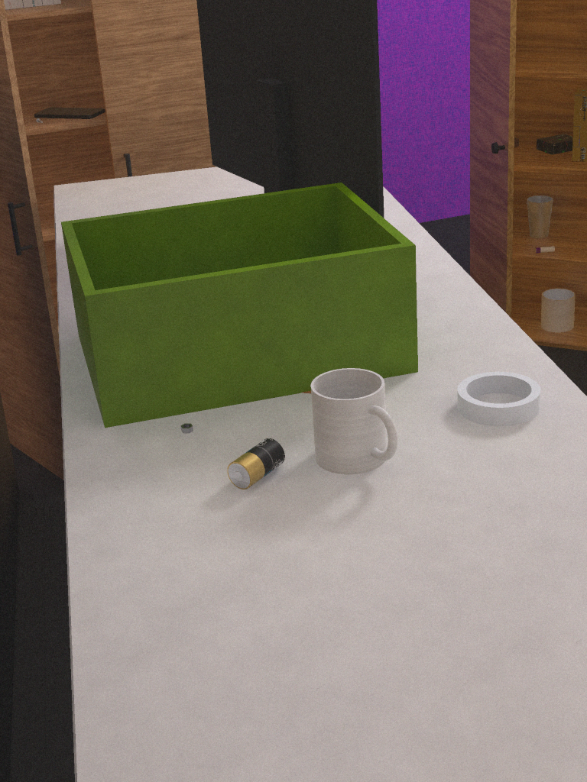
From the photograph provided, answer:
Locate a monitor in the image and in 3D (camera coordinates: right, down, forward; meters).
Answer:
(294, 92), at (0.002, -0.454, 1.806)

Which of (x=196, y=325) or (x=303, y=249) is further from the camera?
(x=303, y=249)

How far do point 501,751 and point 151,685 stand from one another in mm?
293

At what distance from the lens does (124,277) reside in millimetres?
1658

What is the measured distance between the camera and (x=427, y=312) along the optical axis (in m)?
1.69

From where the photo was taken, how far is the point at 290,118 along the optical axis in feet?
6.04

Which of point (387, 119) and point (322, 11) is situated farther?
point (387, 119)

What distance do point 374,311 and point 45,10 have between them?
1470 mm

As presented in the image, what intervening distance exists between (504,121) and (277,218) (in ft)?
4.17

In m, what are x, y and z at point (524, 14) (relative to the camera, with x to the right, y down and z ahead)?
(0.611, -0.997, 3.143)

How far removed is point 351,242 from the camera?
165.4cm

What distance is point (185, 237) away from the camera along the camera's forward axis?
5.439ft

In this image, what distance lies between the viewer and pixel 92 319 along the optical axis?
4.485ft

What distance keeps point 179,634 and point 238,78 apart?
1.16 meters

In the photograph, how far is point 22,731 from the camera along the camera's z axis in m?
1.99

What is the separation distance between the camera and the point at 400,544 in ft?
3.81

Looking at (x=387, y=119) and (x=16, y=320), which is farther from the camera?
(x=387, y=119)

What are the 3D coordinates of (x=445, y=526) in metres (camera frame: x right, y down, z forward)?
(0.152, 0.135, 1.184)
